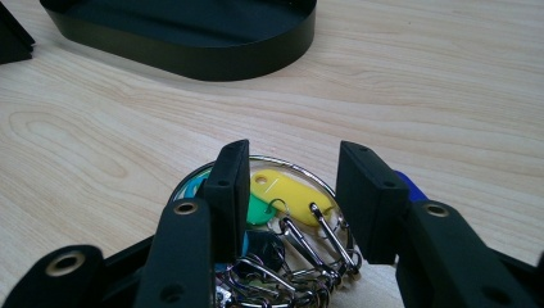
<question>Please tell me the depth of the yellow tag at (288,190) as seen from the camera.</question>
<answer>15 centimetres</answer>
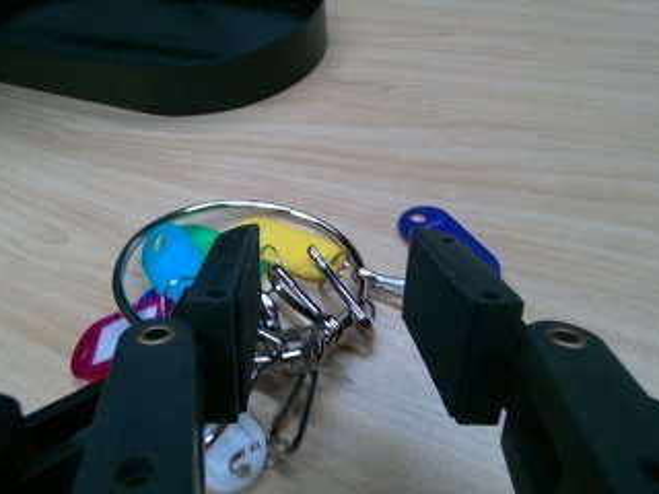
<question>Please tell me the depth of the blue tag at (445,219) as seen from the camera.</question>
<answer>18 centimetres</answer>
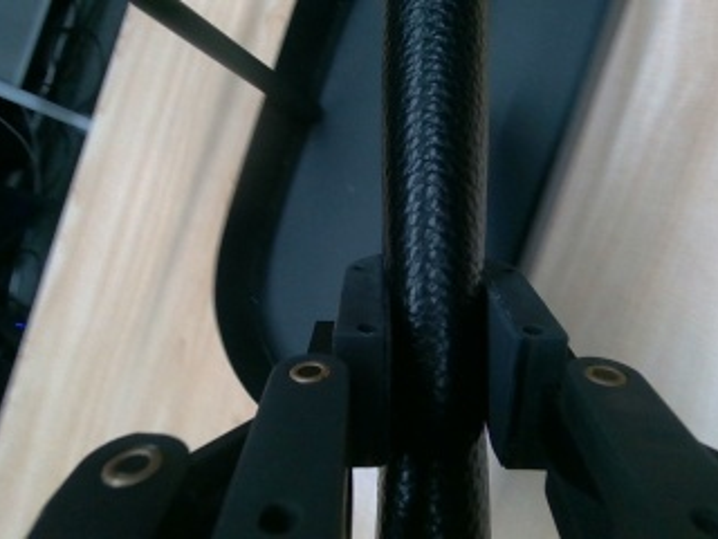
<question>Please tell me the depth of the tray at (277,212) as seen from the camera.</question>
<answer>27 centimetres</answer>
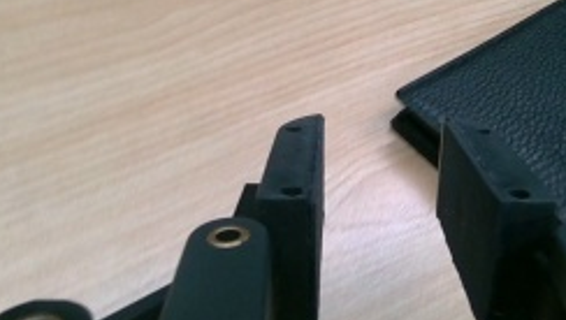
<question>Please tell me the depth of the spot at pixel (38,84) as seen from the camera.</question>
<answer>20 centimetres</answer>
